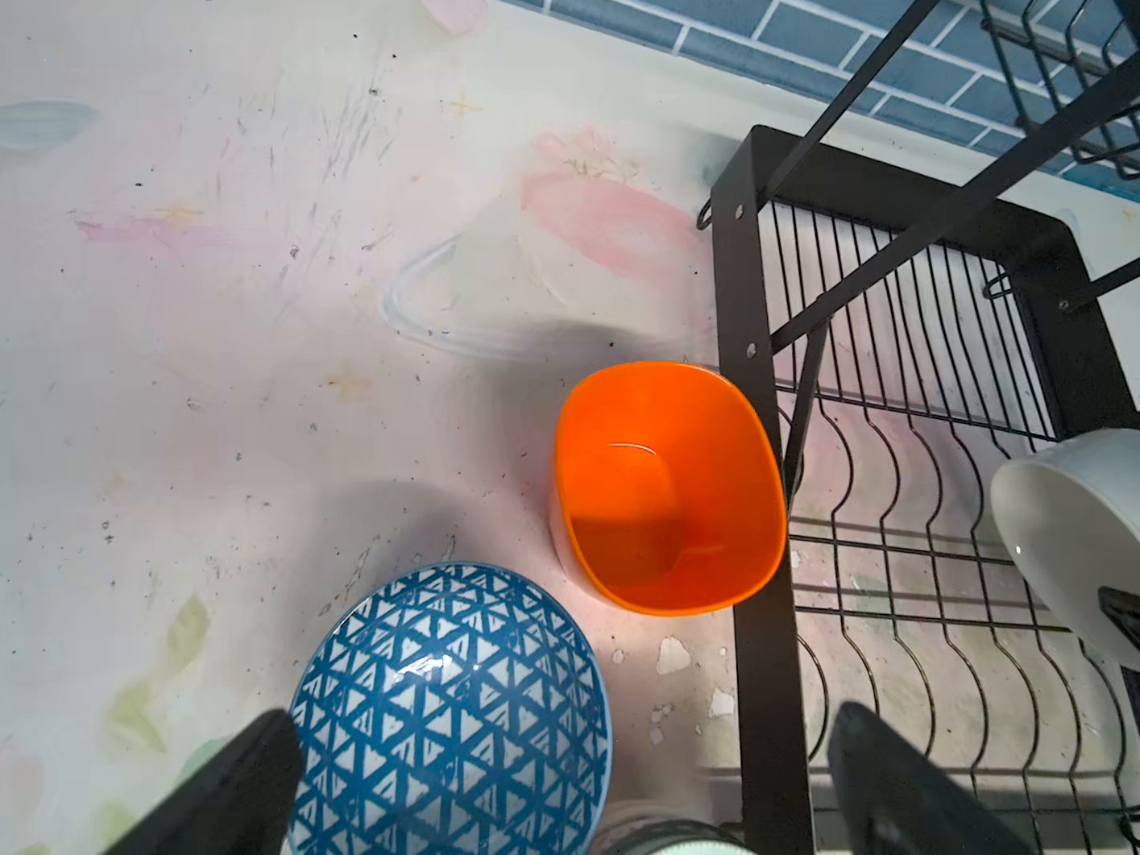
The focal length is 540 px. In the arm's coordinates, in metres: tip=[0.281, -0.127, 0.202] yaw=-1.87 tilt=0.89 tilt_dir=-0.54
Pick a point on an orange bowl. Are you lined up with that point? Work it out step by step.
Orange bowl: pixel (669, 491)
Spot straight below the gripper: (456, 671)
Error right in the picture ~ 0.125 m
Error up in the picture ~ 0.091 m
Picture right, in the arm's axes = (cos(yaw), sin(yaw)) = (cos(-1.87), sin(-1.87)) = (-0.295, -0.956)
Picture up, in the arm's axes = (-sin(yaw), cos(yaw)) = (0.956, -0.295)
Move = error right * picture right + error up * picture up = 0.125 * (-0.295, -0.956) + 0.091 * (0.956, -0.295) = (0.050, -0.146) m
Goal = tip + move = (0.281, -0.127) + (0.050, -0.146) = (0.331, -0.273) m
Length of the move = sqrt(0.050**2 + (-0.146)**2) = 0.154 m
Lined up (within 0.02 m)? 0.154 >= 0.02, so no
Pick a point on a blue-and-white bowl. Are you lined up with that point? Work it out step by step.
Blue-and-white bowl: pixel (451, 708)
Spot straight below the gripper: (456, 671)
Error right in the picture ~ -0.001 m
Error up in the picture ~ -0.014 m
Picture right, in the arm's axes = (cos(yaw), sin(yaw)) = (cos(-1.87), sin(-1.87)) = (-0.295, -0.956)
Picture up, in the arm's axes = (-sin(yaw), cos(yaw)) = (0.956, -0.295)
Move = error right * picture right + error up * picture up = -0.001 * (-0.295, -0.956) + (-0.014) * (0.956, -0.295) = (-0.013, 0.005) m
Goal = tip + move = (0.281, -0.127) + (-0.013, 0.005) = (0.268, -0.122) m
Length of the move = sqrt((-0.013)**2 + 0.005**2) = 0.014 m
Lined up (within 0.02 m)? 0.014 < 0.02, so yes
